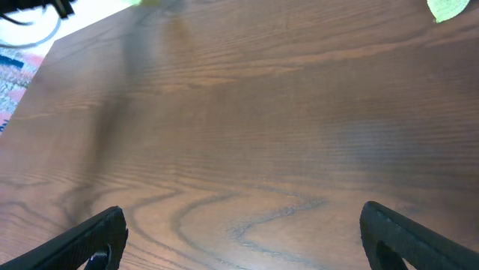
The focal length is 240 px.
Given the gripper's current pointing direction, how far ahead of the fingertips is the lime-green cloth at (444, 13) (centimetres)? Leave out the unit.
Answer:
23.1
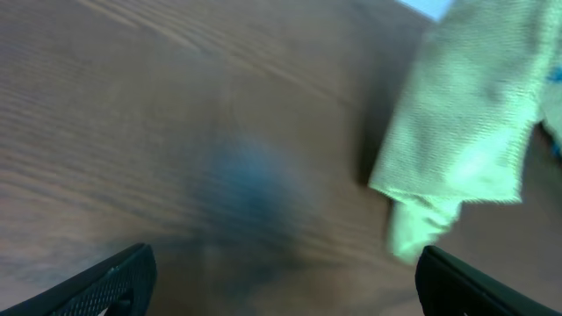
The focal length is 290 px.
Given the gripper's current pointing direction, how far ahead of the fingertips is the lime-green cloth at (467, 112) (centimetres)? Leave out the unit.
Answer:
12.5
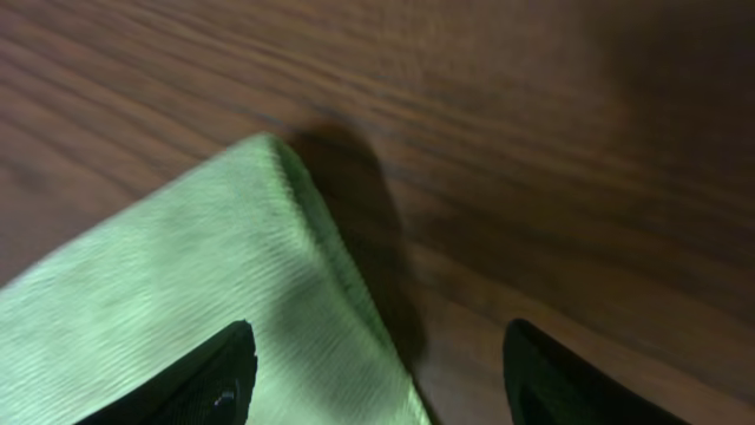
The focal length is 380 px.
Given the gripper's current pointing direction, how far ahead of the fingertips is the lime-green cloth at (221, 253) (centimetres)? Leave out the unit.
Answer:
3.8
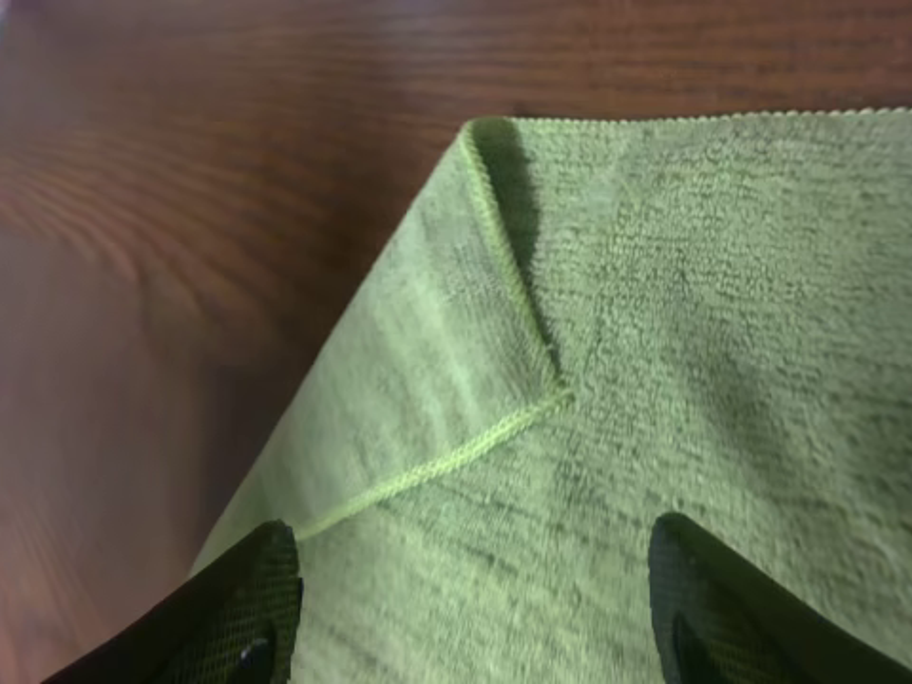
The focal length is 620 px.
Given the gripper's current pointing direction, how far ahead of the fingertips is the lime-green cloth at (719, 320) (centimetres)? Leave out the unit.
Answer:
6.0
